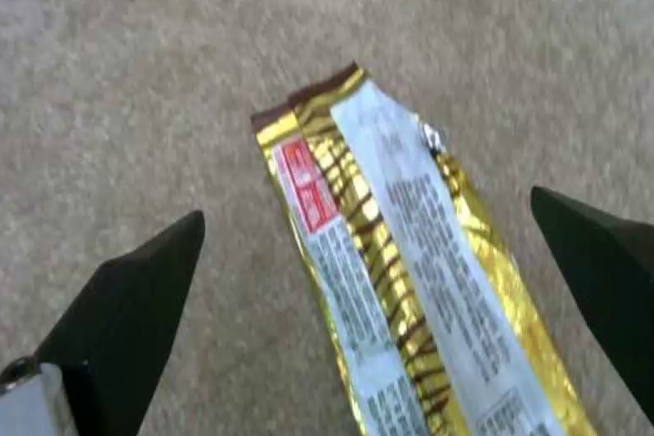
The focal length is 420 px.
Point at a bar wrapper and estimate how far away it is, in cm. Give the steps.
Location: (403, 269)
Edges: (328, 329), (504, 244)
Apparent span = √((504 − 328)² + (329 − 244)²) = 195 px
Physical span ≈ 7.0 cm
Depth = focal length × physical span / apparent span = 420 × 7.0 / 195 = 15.1 cm
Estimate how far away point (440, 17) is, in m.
0.200
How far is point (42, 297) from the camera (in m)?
0.145
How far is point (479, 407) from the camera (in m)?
0.132
